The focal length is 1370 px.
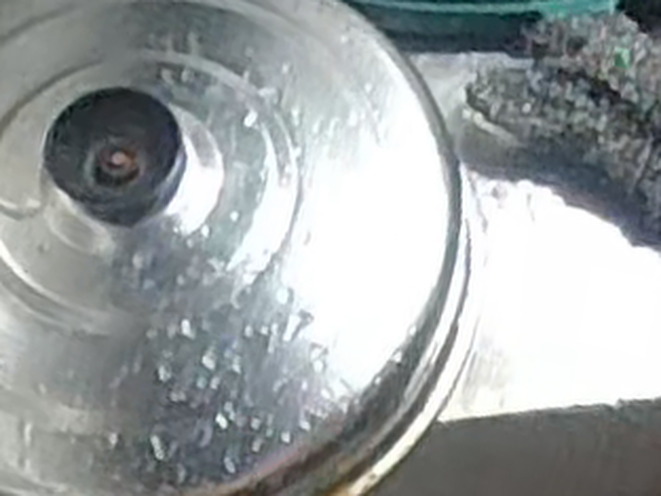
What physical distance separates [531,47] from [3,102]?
20.0 cm

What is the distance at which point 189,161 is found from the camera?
0.473 m

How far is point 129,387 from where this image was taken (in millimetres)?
458

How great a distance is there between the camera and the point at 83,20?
50.9cm

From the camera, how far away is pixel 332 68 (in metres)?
0.507

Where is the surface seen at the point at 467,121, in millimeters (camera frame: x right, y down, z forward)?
(54, -50, 538)

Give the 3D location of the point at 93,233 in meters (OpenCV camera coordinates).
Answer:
(-0.079, -0.005, 0.469)

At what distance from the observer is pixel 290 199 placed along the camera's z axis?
0.478 meters

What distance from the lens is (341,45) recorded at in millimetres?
516

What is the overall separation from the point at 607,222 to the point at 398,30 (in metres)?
0.114

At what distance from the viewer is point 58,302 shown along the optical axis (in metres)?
0.468

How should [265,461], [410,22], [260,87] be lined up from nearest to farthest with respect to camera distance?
[265,461] → [260,87] → [410,22]

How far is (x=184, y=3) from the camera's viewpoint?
1.702ft

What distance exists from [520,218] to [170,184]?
15.1 centimetres

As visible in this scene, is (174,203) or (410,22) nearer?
(174,203)

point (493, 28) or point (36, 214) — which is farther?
point (493, 28)

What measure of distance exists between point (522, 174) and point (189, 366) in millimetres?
160

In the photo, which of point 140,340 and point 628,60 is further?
point 628,60

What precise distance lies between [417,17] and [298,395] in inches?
7.00

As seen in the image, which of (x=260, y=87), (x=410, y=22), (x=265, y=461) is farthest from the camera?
(x=410, y=22)

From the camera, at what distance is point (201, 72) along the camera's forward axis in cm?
49.9

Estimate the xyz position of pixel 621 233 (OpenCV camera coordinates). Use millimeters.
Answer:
(116, -6, 537)

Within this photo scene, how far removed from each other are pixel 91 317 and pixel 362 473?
0.109 m
